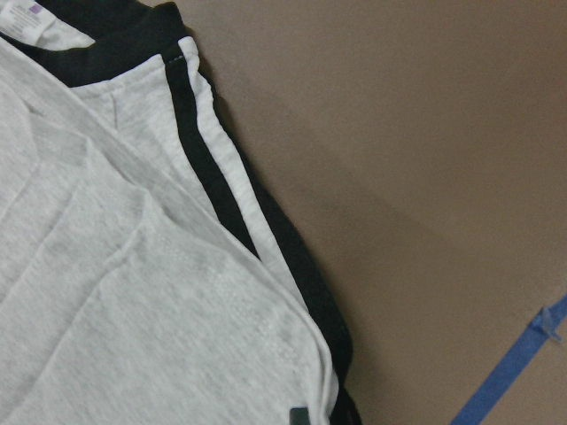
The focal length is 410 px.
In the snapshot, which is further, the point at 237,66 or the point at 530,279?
the point at 237,66

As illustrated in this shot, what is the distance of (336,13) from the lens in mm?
201

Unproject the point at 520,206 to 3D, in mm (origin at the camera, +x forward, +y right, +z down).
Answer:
(187, 108, -2)

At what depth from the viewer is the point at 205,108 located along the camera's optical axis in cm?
20.7

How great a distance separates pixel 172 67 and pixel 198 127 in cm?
3.4

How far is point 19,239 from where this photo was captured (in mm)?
214

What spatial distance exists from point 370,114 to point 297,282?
0.288 feet

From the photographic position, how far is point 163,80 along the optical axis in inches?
8.32

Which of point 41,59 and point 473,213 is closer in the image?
point 473,213

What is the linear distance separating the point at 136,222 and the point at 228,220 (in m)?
0.046

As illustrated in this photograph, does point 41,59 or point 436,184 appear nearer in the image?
point 436,184

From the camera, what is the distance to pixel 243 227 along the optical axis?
0.662 ft

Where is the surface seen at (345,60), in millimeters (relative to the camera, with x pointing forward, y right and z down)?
(199, 29, -73)

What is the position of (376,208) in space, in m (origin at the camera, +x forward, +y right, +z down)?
(0.194, 0.044, -0.001)

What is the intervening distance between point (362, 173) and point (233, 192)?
64mm

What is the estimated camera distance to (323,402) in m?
0.175

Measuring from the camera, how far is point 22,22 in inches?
8.72

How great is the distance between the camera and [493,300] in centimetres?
18.6

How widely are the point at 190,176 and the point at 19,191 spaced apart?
0.306ft

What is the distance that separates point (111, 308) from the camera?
0.678 feet

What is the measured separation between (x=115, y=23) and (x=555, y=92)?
221mm
